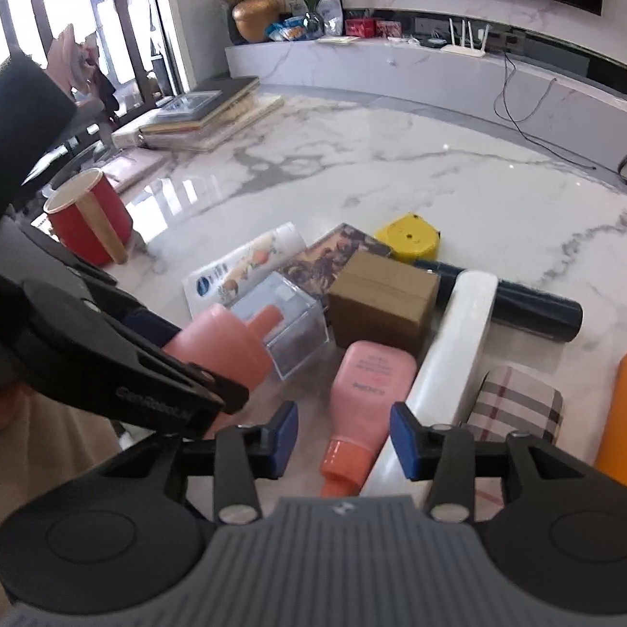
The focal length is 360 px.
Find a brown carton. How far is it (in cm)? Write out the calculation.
Location: (382, 302)
Endpoints: (328, 294), (430, 315)
Size in pixels = sqrt((430 - 328)**2 + (315 - 294)**2) = 104 px
True size ~ 6.0 cm
Distance from the camera = focal length * true size / size in pixels = 360 * 6.0 / 104 = 20.8 cm
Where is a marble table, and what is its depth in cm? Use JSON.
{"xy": [399, 169], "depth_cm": 39.4}
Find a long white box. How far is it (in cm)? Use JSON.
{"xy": [452, 347], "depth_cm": 18.2}
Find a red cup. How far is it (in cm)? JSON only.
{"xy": [88, 217], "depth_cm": 26.3}
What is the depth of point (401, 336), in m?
0.21
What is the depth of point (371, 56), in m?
1.44
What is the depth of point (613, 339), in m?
0.24
